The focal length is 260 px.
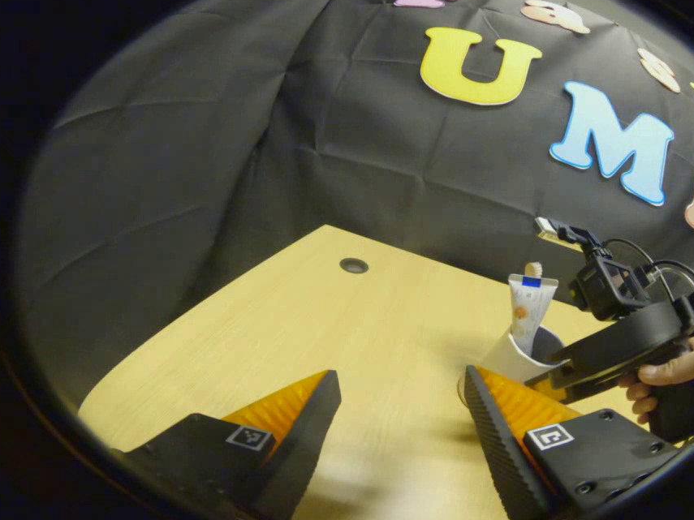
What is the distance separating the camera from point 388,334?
374mm

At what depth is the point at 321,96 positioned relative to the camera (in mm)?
755

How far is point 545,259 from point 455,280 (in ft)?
1.017

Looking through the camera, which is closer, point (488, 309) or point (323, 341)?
point (323, 341)

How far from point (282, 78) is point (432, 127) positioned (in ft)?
2.193

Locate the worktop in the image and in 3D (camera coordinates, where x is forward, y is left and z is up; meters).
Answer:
(338, 343), at (0.343, 0.015, -0.130)

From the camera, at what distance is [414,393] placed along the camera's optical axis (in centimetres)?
27.2

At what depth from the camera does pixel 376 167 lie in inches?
30.00

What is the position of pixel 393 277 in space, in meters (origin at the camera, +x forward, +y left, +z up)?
(0.551, -0.099, -0.042)

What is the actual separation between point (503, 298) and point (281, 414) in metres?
0.604

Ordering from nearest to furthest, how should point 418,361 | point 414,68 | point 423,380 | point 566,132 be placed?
point 423,380 → point 418,361 → point 566,132 → point 414,68

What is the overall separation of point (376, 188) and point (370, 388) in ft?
2.189

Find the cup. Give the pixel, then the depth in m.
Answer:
(513, 359), 0.219 m

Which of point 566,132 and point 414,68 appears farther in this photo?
point 414,68

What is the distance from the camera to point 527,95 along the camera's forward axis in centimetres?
47.7

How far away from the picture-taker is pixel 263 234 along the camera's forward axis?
1.062m

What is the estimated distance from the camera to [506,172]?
1.928 feet

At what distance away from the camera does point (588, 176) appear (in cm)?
45.0

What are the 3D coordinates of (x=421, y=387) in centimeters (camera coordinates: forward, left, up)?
(28.3, -8.6, -18.5)
